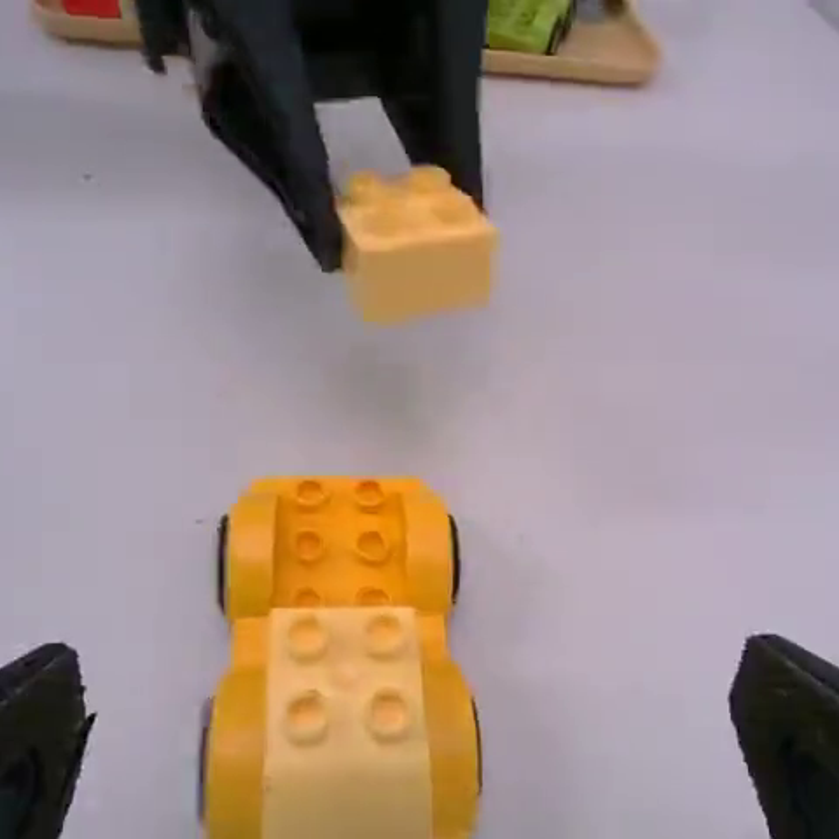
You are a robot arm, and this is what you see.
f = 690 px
Gripper-to-pale yellow block at [345, 769] alignment offset, please.
[A] 1.3 centimetres to the left and 4.3 centimetres up
[B] 1.3 centimetres to the left and 4.3 centimetres down
=> [B] 1.3 centimetres to the left and 4.3 centimetres down
